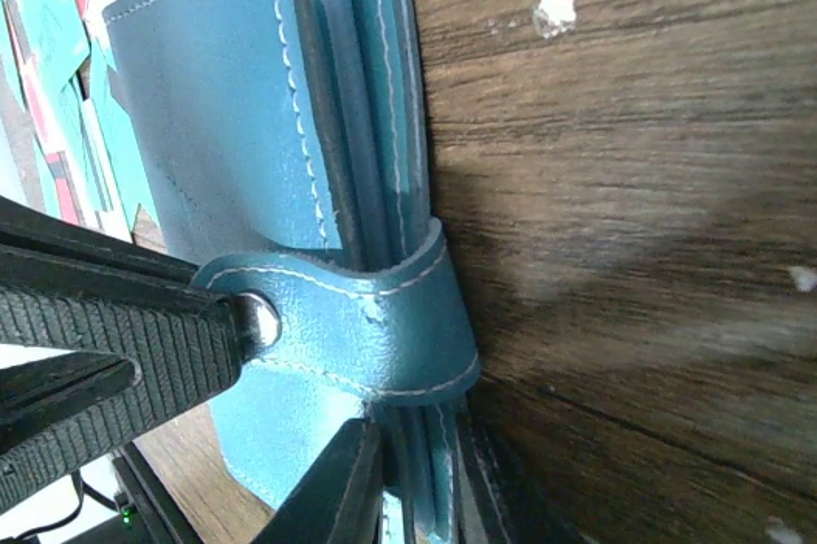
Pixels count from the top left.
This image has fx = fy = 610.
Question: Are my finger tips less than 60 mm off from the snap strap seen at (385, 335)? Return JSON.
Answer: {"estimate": true}

